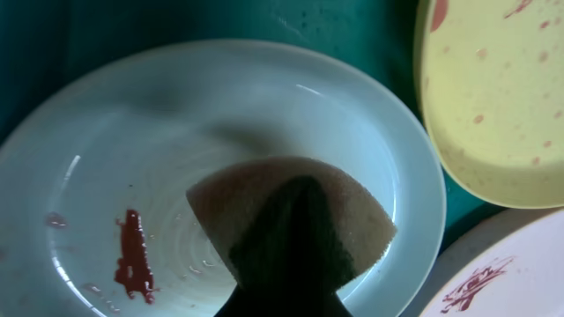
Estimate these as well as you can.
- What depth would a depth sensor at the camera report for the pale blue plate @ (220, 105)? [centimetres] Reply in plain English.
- Estimated at 11.1 centimetres.
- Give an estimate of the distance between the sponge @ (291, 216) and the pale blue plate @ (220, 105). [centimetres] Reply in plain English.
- 5.9 centimetres
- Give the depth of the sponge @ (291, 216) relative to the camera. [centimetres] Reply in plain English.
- About 7.2 centimetres.
